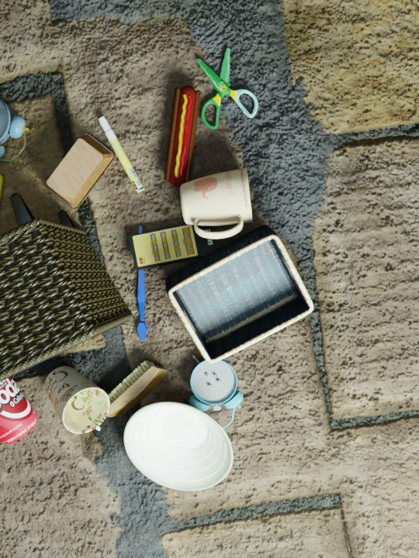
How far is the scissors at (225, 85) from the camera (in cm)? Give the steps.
Opposite edges: (227, 47), (248, 118)
True size parallel to the image plane: about 11.4 cm
Size in pixels = sqrt((248 - 227)^2 + (118 - 47)^2) = 74 px
Focal length: about 710 px
Depth = focal length * true size / size in pixels = 710 * 11.4 / 74 = 109.4 cm
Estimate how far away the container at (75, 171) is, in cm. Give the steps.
Opposite edges: (100, 142), (59, 198)
True size parallel to the image plane: about 10.8 cm
Size in pixels = sqrt((100 - 59)^2 + (198 - 142)^2) = 69 px
Depth = focal length * true size / size in pixels = 710 * 10.8 / 69 = 111.1 cm
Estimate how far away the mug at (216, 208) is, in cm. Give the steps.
Opposite edges: (180, 204), (251, 204)
True size parallel to the image plane: about 10.8 cm
Size in pixels = 251 - 180 = 71 px
Depth = focal length * true size / size in pixels = 710 * 10.8 / 71 = 108.0 cm
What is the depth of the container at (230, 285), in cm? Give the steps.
Opposite edges: (183, 324), (294, 264)
True size parallel to the image plane: about 19.5 cm
Size in pixels = sqrt((294 - 183)^2 + (324 - 264)^2) = 126 px
Depth = focal length * true size / size in pixels = 710 * 19.5 / 126 = 109.9 cm
